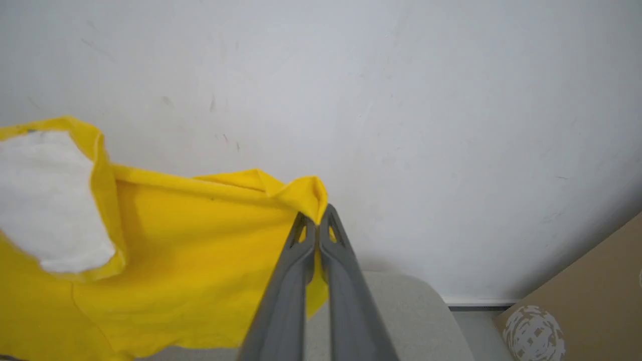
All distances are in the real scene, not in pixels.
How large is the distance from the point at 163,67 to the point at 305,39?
192 millimetres

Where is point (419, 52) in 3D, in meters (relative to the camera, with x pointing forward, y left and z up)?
(0.324, -0.132, 0.169)

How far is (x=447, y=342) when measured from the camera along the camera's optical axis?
408mm

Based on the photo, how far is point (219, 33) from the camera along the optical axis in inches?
11.91

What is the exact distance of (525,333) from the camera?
68.6cm

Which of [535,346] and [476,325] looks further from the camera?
[476,325]

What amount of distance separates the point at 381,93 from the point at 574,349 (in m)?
0.771

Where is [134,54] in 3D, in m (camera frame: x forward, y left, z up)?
(0.312, 0.238, 0.163)

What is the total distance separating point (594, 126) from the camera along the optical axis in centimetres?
40.2

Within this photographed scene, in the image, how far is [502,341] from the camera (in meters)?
0.751

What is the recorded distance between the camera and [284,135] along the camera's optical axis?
0.398m

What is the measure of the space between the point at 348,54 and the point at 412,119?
14.2 centimetres

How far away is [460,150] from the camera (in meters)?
0.429

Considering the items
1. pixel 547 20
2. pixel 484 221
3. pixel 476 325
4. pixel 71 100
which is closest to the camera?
pixel 547 20

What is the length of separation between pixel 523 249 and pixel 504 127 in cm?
42.6

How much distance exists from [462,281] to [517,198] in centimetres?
33.4

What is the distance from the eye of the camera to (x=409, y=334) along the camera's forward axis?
401 millimetres

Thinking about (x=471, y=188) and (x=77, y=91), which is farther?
(x=471, y=188)

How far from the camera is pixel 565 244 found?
61.9cm

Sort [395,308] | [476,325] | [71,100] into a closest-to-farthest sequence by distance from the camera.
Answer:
[71,100] < [395,308] < [476,325]

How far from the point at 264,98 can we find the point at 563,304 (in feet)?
2.807

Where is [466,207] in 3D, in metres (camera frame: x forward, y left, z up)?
(0.528, -0.315, -0.059)
